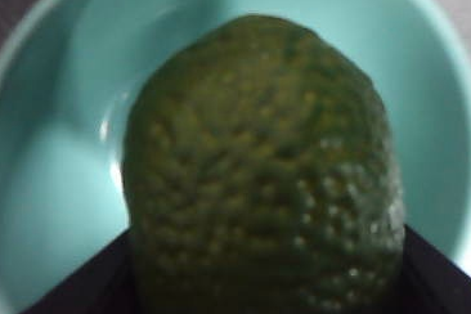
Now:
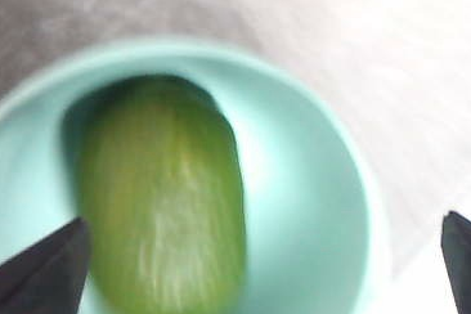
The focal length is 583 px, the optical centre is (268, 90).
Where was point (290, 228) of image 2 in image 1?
hidden
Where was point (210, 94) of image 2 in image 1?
moved
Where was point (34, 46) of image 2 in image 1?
out of view
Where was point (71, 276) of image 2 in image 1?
on the gripper
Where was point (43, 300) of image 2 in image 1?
on the gripper
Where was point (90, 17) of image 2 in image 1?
out of view
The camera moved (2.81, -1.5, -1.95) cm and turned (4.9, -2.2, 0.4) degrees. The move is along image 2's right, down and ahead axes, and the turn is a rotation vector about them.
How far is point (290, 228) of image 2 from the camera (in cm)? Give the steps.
Same point in image 1: hidden, so can't triangulate
Depth: about 19.7 cm
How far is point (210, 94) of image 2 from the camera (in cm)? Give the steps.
Same point in image 1: it moved, so can't triangulate
Depth: about 18.1 cm
